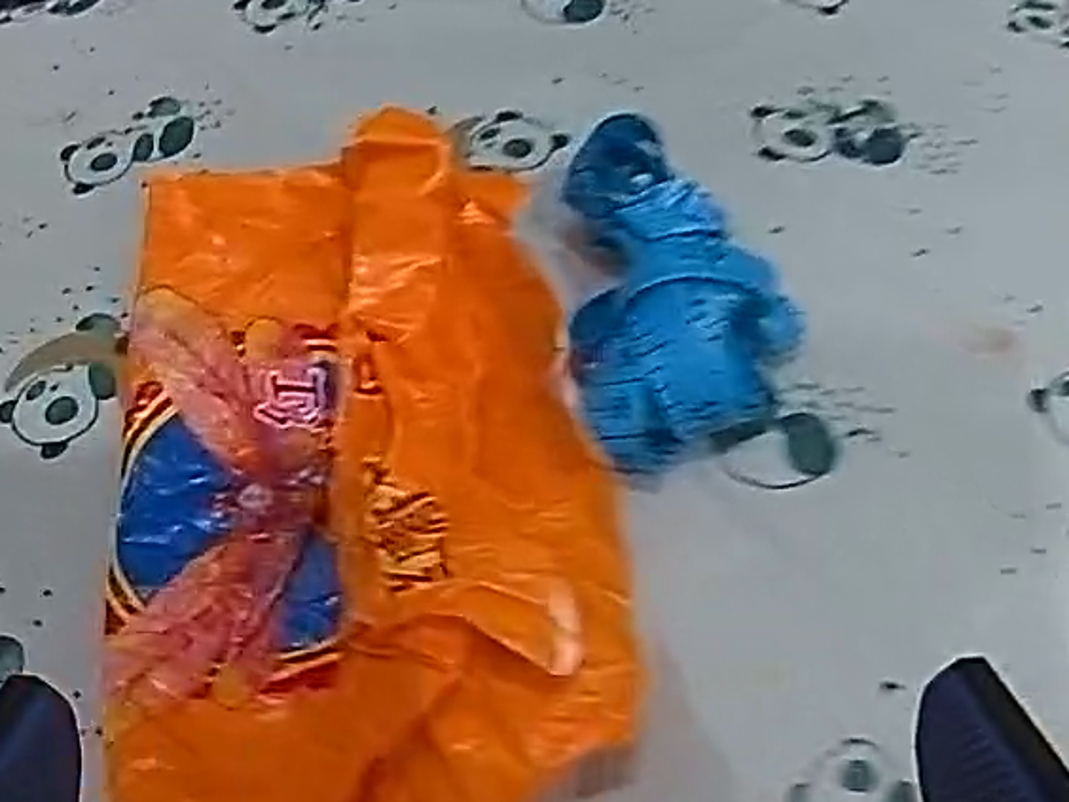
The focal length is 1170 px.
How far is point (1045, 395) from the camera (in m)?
0.205
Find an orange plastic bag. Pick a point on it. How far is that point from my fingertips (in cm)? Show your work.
Where the fingertips would meet: at (486, 654), depth ≈ 13.1 cm
Orange plastic bag: at (364, 586), depth ≈ 16.0 cm
Ahead = object depth - fingertip depth = 16.0 - 13.1 = 2.9 cm
Right of the fingertips ≈ -1.7 cm
Down from the fingertips ≈ -0.2 cm
Total distance = sqrt(ahead^2 + right^2 + down^2) = sqrt(2.9^2 + (-1.7)^2 + (-0.2)^2) = 3.4 cm
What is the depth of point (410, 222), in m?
0.210
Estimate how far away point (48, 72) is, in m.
0.303
